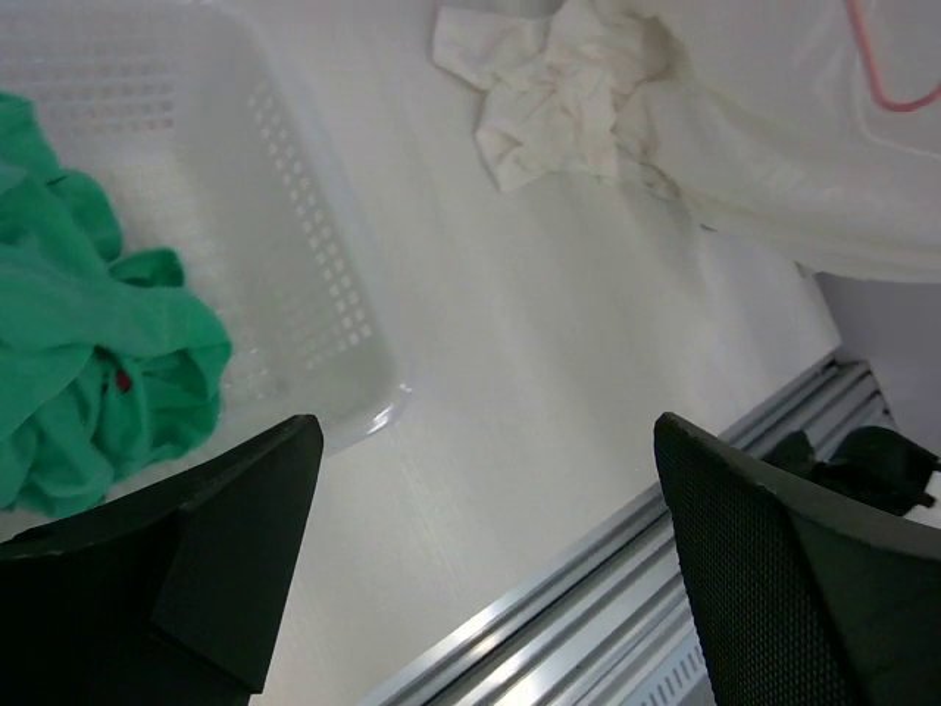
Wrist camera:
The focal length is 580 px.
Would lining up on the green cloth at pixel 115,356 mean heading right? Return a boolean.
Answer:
false
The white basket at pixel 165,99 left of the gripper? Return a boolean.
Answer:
true
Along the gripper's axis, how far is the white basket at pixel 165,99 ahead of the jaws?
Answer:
10.2 in
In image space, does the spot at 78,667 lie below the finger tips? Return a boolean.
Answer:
true
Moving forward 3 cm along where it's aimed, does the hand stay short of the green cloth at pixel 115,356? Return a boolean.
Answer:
true
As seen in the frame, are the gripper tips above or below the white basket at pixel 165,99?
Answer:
below
